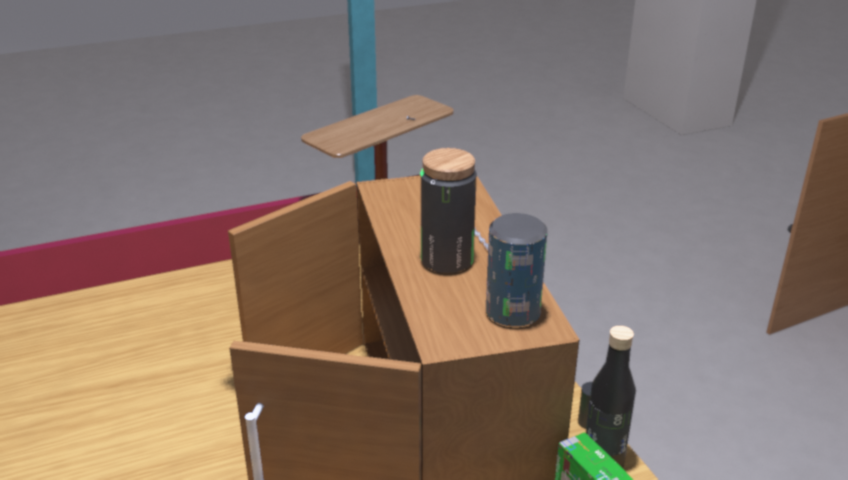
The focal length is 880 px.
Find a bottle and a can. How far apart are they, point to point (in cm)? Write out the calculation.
Bottle: pixel (613, 398), depth ~ 118.1 cm
Can: pixel (515, 269), depth ~ 98.9 cm
Gap across the image ~ 23.4 cm
Depth gap = 118.1 - 98.9 = 19.2 cm
Total distance = sqrt(gap across the image**2 + depth gap**2) = sqrt(23.4**2 + 19.2**2) = 30.3 cm
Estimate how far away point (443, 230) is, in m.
1.095
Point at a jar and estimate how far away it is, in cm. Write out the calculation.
Pixel: (448, 210)
Opposite edges: (448, 148), (448, 273)
Apparent size = 273 - 148 = 125 px
Actual size ~ 15.8 cm
Depth = focal length * actual size / apparent size = 880 * 15.8 / 125 = 111.2 cm
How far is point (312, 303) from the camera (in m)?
1.383
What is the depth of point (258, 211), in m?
1.715
